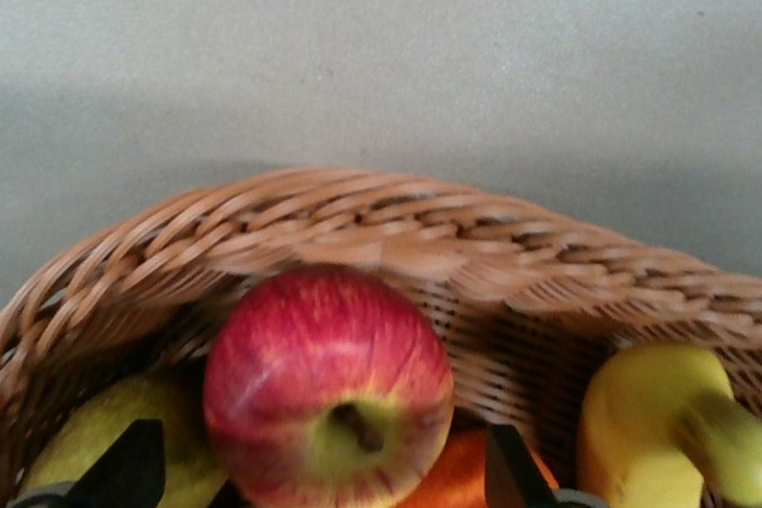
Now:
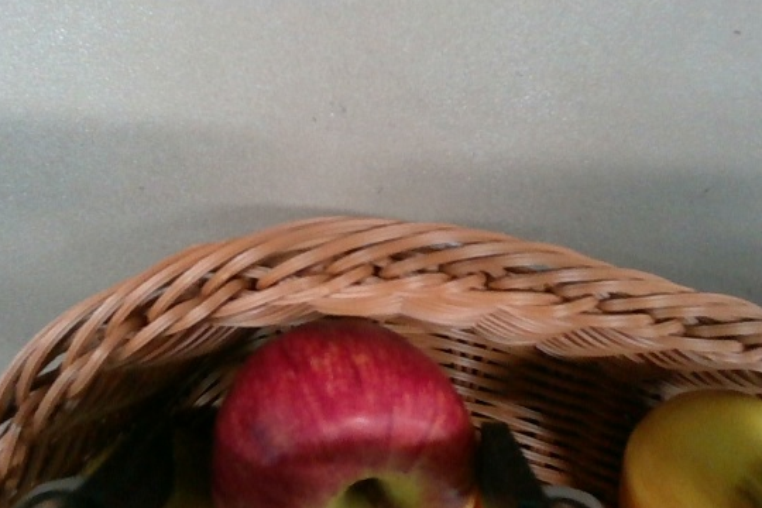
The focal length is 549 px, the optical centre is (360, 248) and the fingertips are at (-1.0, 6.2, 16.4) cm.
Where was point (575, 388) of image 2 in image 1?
[538, 343]
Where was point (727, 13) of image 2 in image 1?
out of view
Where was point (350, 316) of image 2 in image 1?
[334, 263]
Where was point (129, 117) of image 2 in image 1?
[124, 73]
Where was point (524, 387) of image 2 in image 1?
[492, 341]
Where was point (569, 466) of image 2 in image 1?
[532, 417]
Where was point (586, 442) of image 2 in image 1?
[548, 394]
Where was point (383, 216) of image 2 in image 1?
[364, 168]
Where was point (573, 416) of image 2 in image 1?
[536, 369]
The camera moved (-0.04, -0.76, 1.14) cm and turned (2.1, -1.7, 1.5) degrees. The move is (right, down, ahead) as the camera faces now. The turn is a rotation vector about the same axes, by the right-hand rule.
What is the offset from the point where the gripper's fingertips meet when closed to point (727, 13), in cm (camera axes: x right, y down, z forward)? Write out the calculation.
Match in image 1: out of view, so can't triangulate
Depth by eye ≈ 17.1 cm
Right of the camera ≈ 11.6 cm
Down from the camera ≈ -7.4 cm
From the fingertips = (right, down, depth) - fingertips = (11.6, -7.4, 17.1) - (-1.0, 6.2, 16.4) = (12.6, -13.6, 0.7) cm
Between the fingers? no
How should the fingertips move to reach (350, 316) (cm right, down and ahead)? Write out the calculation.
Match in image 1: (334, 263)
Lens distortion: small
Corrected for the turn = (334, 263) rotated by (-2.1, 1.7, -1.5) degrees = (351, 284)
Parallax in y = 284 - 316 = -32 px
Pixels from centre = 284 - 248 = 36 px
Depth = (focal length · move down - pixels from centre · move ahead) / parallax = (549 · (-0.76) - 36 · 1.14) / (-32) = (-417.24 - 41.04) / (-32) = -458.28 / (-32) = 14.3 cm
Right of the camera = (x - centre x) · depth / focal length = (350 - 360) · 14.3 / 549 = -0.3 cm
Down from the camera = (y - centre y) · depth / focal length = (316 - 248) · 14.3 / 549 = 1.8 cm
From the fingertips = (right, down, depth) - fingertips = (-0.3, 1.8, 14.3) - (-1.0, 6.2, 16.4) = (0.7, -4.4, -2.1) cm
Between the fingers? no
